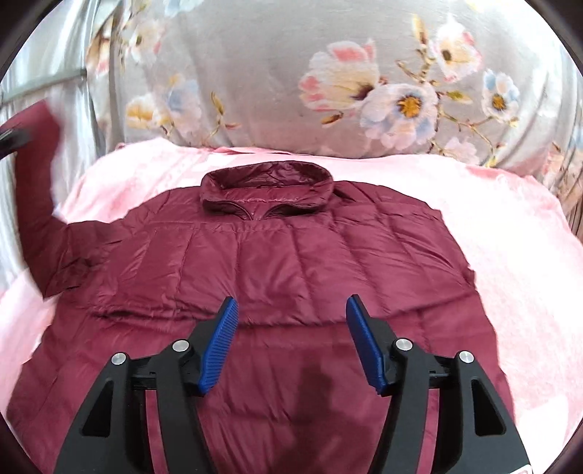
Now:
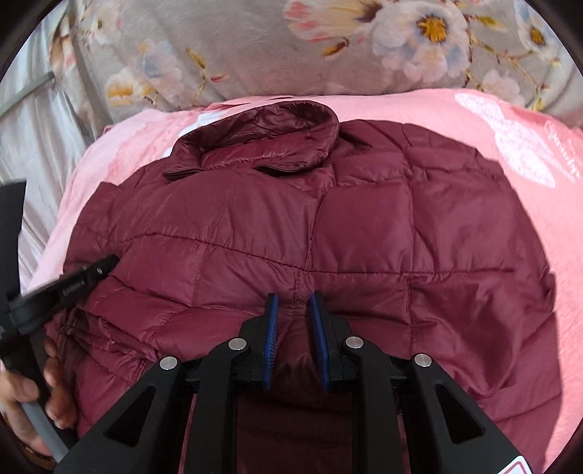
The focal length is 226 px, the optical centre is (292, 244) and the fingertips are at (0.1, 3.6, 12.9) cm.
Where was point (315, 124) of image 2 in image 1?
[315, 181]
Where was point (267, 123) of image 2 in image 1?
[278, 175]
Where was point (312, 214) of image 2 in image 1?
[320, 238]
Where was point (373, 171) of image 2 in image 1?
[357, 216]
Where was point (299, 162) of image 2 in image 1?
[312, 204]
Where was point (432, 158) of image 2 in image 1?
[393, 208]
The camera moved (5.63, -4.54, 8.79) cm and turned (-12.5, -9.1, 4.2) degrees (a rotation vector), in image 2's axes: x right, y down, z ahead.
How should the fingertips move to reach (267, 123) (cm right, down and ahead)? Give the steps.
Match in image 1: (278, 175)
Lens distortion: noticeable, but triangulation still works here
Corrected for the turn = (278, 175) rotated by (12.5, 9.1, -4.2) degrees = (307, 116)
Parallax in x = 307 - 267 = 40 px
Pixels from centre = 307 - 292 = 15 px
Depth = (focal length * move right - pixels from centre * move ahead) / parallax = (226 * 5.63 - 15 * 8.79) / 40 = (1272.38 - 131.85) / 40 = 1140.53 / 40 = 28.5 cm
Right of the camera ~ -3.6 cm
Down from the camera ~ -17.1 cm
Offset = (right, down, depth) - fingertips = (-3.6, -17.1, 28.5) - (0.1, 3.6, 12.9) = (-3.7, -20.7, 15.6) cm
Between the fingers? no
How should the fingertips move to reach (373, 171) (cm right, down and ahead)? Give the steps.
Match in image 1: (357, 216)
Lens distortion: too large to triangulate
Estimated depth ~ 15.3 cm
Right of the camera ~ 5.9 cm
Down from the camera ~ -5.4 cm
Offset = (right, down, depth) - fingertips = (5.9, -5.4, 15.3) - (0.1, 3.6, 12.9) = (5.8, -9.0, 2.4) cm
Between the fingers? no
